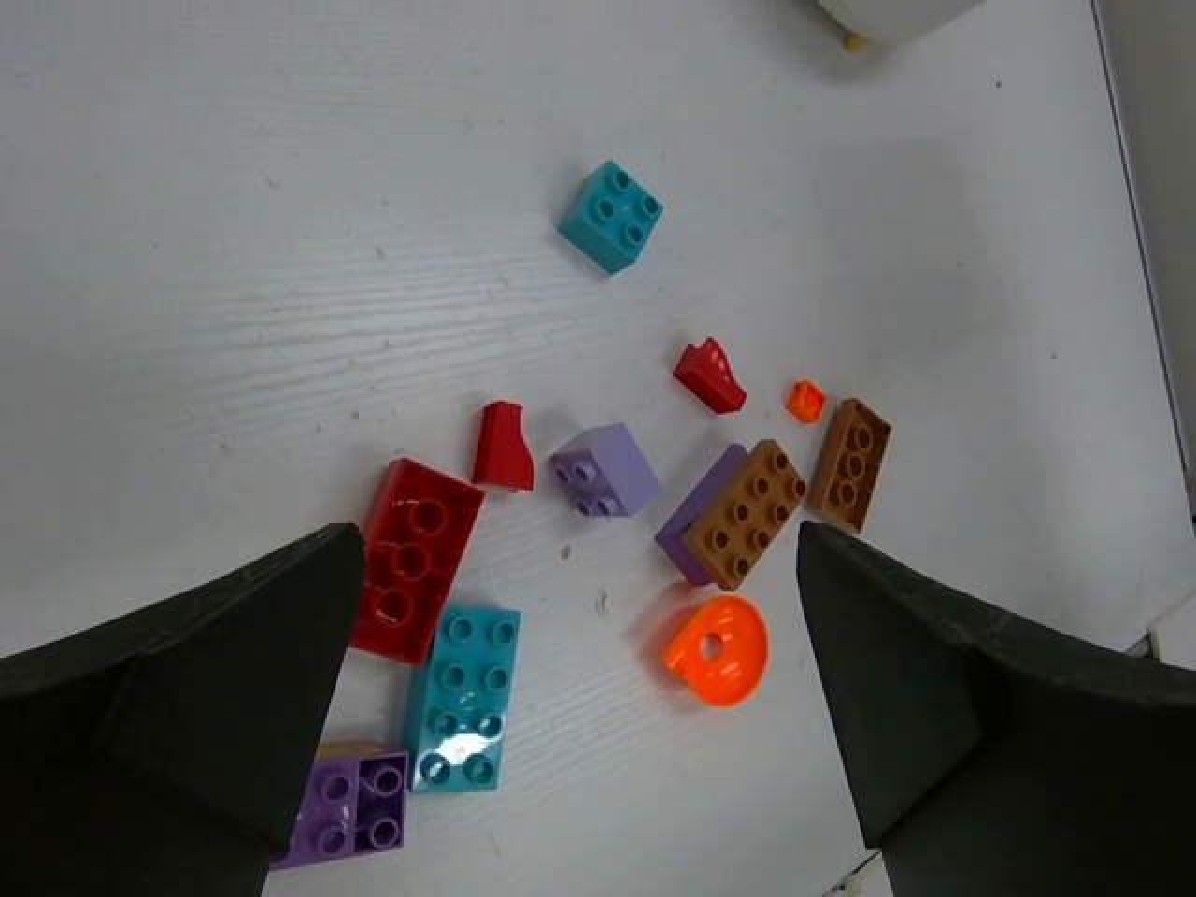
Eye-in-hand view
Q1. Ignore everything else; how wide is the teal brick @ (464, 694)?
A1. Just about 3.5 cm.

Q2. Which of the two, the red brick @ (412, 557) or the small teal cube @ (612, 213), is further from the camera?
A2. The small teal cube, by depth.

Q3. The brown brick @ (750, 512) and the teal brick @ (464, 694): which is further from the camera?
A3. The more distant is the brown brick.

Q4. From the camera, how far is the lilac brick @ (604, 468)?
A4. The camera is 27.7 cm from the lilac brick @ (604, 468).

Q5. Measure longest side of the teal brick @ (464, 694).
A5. It's about 6.4 cm long.

